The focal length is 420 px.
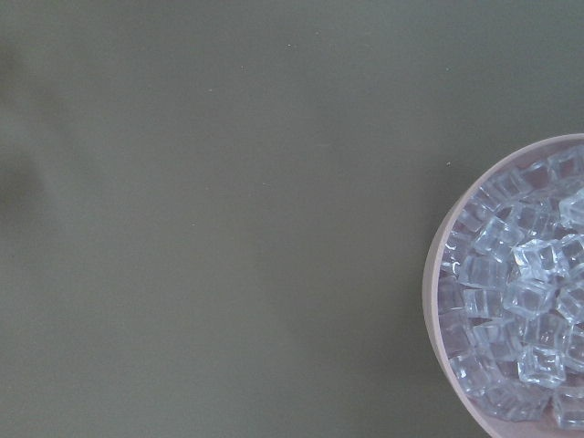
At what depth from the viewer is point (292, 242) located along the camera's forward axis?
33.3 centimetres

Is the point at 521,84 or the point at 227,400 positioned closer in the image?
the point at 227,400

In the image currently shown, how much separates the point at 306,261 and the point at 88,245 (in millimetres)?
168

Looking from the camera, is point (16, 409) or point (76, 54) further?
point (76, 54)

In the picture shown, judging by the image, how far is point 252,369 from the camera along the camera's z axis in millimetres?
322

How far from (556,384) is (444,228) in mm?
141

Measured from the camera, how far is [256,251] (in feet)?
1.085

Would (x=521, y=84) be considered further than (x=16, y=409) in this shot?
Yes

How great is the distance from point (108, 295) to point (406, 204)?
0.242 meters

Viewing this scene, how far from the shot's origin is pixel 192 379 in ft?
1.049

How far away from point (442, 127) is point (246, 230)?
0.179 m

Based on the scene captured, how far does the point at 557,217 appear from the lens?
0.274 m

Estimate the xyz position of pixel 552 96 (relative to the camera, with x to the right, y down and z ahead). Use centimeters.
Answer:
(21.7, -10.5, 35.2)

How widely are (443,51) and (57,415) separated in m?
0.416

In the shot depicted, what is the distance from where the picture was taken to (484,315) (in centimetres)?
27.6

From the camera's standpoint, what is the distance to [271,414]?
32.0 cm

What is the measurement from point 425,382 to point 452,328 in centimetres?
8.4

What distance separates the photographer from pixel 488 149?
0.346 m

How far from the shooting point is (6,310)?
319mm

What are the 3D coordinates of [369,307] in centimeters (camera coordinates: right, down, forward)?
(5.9, 6.7, 33.0)

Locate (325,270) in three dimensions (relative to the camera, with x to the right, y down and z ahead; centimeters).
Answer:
(2.5, 3.8, 33.1)
